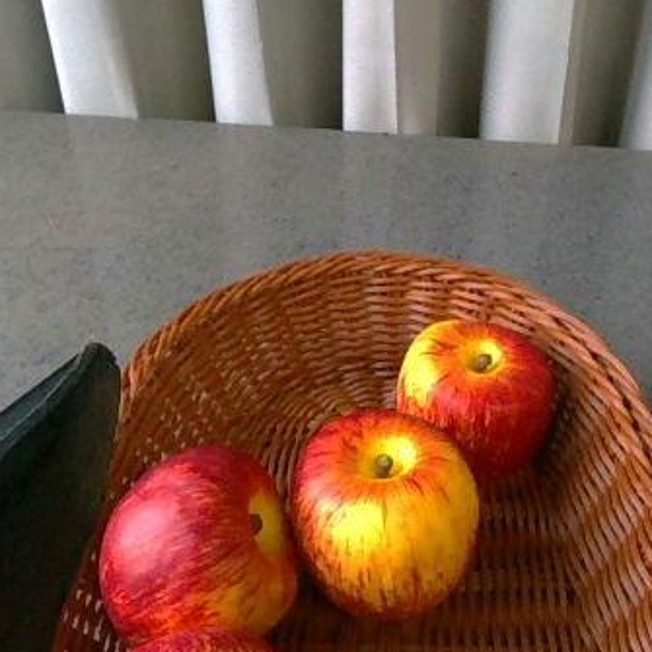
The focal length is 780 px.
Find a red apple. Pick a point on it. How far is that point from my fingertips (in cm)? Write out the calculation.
Where the fingertips would meet: at (423, 374), depth ≈ 10.2 cm
Red apple: at (197, 553), depth ≈ 25.1 cm
Ahead = object depth − fingertip depth = 25.1 − 10.2 = 14.9 cm
Right of the fingertips ≈ -6.0 cm
Down from the fingertips ≈ 9.0 cm
Total distance = √(ahead² + right² + down²) = √(14.9² + (-6.0)² + 9.0²) = 18.4 cm
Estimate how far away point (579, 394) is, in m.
0.350
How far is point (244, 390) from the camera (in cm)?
40.0
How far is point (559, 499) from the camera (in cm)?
34.5
